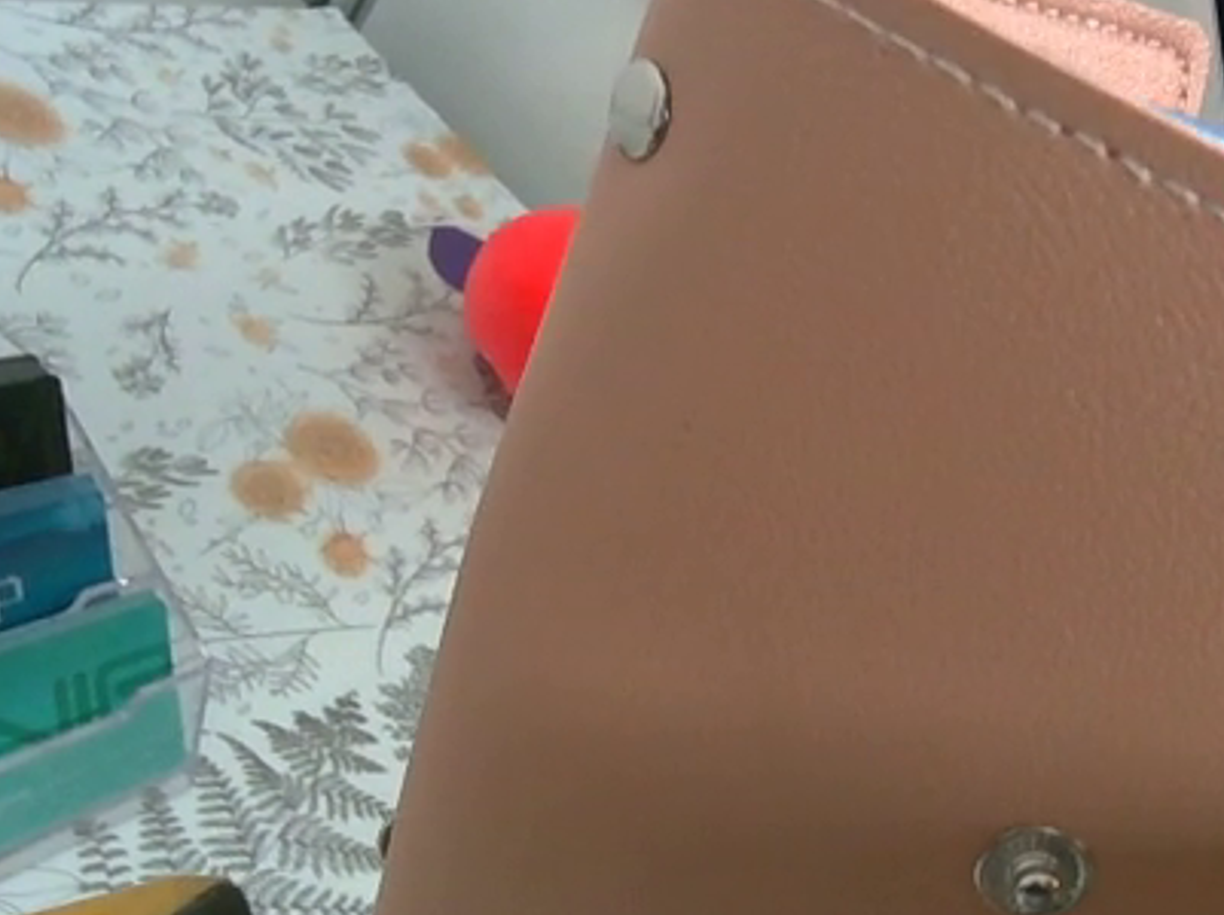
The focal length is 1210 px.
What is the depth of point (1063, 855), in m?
0.09
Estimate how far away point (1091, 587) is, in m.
0.09
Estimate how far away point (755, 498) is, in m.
0.09
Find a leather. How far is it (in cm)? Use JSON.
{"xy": [984, 462], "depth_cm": 8.4}
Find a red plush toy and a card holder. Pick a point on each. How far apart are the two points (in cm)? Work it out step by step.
Red plush toy: at (511, 279), depth ≈ 55.3 cm
Card holder: at (7, 736), depth ≈ 32.1 cm
Difference in the image plane ≈ 18.2 cm
Depth difference = 55.3 - 32.1 = 23.2 cm
Total distance = sqrt(difference in the image plane^2 + depth difference^2) = sqrt(18.2^2 + 23.2^2) = 29.5 cm
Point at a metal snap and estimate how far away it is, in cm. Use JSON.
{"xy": [1033, 873], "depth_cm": 9.4}
